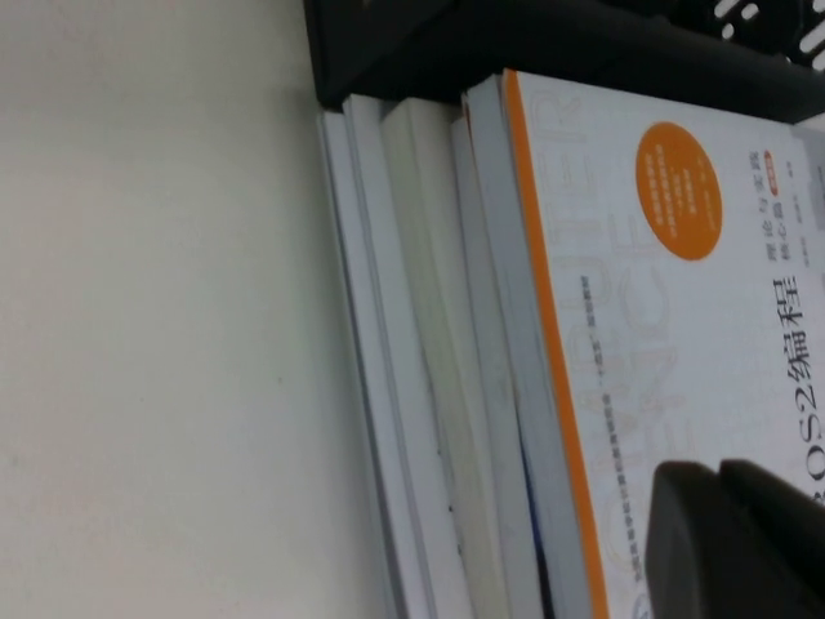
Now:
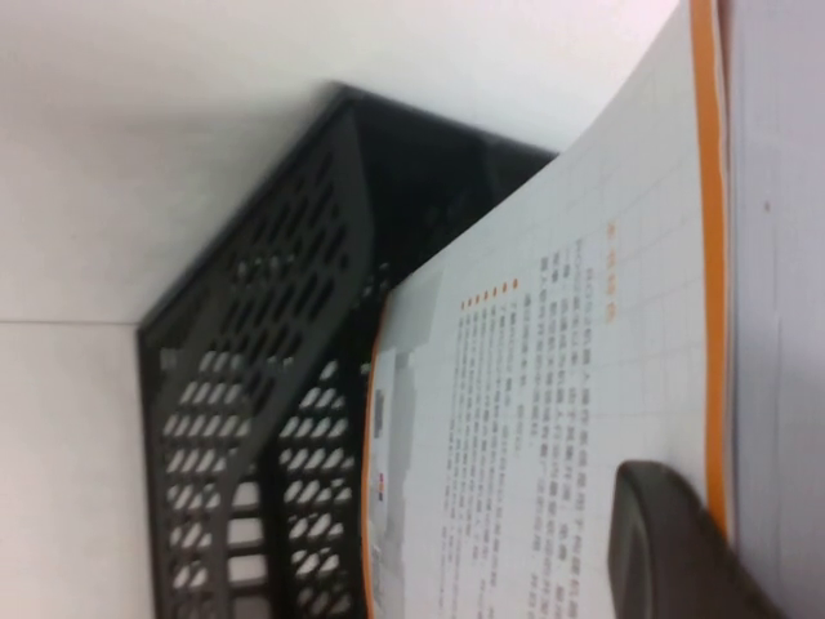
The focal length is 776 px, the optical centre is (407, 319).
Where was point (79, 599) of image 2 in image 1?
out of view
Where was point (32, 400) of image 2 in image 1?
out of view
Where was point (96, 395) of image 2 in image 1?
out of view
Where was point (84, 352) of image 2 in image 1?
out of view
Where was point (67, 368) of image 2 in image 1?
out of view
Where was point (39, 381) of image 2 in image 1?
out of view
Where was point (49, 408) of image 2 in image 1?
out of view
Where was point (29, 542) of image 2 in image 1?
out of view
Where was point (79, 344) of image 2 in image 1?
out of view
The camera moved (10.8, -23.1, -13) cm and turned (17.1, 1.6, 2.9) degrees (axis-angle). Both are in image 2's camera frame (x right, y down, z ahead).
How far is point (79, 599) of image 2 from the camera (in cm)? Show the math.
Match in image 1: out of view, so can't triangulate
Depth: about 46.9 cm
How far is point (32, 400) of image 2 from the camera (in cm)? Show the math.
Match in image 1: out of view, so can't triangulate
Depth: about 50.5 cm
